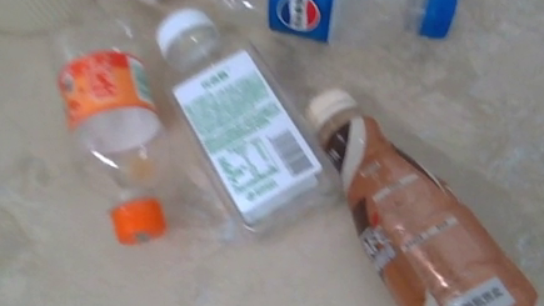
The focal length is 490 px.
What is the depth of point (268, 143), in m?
0.29
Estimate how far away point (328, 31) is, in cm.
31.9
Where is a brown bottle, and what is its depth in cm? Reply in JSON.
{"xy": [457, 289], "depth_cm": 22.5}
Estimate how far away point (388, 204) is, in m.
0.25
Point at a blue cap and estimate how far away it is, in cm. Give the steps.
Location: (443, 0)
Edge pixels: (424, 9), (453, 16)
Size in the image = √((453 - 424)² + (16 - 9)²) = 30 px
True size ≈ 1.8 cm
Depth = focal length × true size / size in the image = 490 × 1.8 / 30 = 29.4 cm
